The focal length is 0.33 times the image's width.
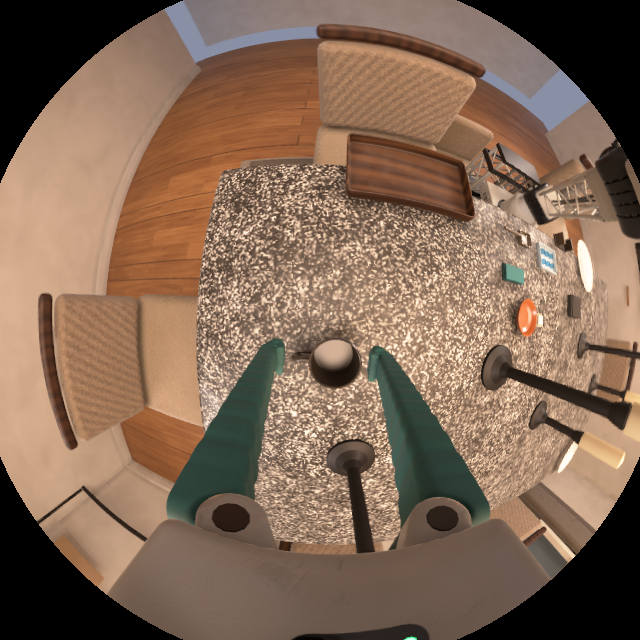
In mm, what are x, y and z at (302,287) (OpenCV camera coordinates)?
(-37, -68, 437)

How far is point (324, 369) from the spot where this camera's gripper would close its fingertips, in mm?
148

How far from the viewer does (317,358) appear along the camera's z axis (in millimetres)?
437

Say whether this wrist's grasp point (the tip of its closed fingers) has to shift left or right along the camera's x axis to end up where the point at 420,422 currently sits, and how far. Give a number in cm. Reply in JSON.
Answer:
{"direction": "right", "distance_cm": 4.3}

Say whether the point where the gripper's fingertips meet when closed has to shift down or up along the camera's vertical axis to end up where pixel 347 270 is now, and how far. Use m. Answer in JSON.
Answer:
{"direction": "up", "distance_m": 0.161}

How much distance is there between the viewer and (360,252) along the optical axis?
430 millimetres

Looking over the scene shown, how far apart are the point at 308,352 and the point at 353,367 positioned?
0.095 meters

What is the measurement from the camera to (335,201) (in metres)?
0.425

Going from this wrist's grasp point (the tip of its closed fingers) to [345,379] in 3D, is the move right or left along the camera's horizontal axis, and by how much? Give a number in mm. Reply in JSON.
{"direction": "right", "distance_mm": 38}

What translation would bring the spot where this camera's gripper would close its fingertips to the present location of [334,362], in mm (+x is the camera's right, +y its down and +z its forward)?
(21, 33, 139)

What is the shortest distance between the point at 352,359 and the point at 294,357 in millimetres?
127

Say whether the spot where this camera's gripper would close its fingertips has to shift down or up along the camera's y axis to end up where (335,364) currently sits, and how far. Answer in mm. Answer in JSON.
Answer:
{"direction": "down", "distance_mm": 38}

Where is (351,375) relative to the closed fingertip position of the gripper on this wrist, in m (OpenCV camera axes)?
(0.048, 0.045, 0.076)

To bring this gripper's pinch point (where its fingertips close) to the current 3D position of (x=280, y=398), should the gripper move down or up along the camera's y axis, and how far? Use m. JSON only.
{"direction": "down", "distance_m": 0.122}

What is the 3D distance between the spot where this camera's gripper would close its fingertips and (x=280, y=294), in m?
0.202

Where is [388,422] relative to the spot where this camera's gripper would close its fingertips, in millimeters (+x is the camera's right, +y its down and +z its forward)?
(40, 17, -165)

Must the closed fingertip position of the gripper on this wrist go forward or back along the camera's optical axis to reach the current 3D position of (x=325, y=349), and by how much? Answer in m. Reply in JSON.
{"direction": "forward", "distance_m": 0.138}

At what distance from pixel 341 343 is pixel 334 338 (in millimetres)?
90

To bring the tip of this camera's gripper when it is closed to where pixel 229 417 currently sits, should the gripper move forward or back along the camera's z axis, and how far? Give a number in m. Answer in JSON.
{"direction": "back", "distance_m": 0.210}

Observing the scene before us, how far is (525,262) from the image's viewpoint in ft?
1.358
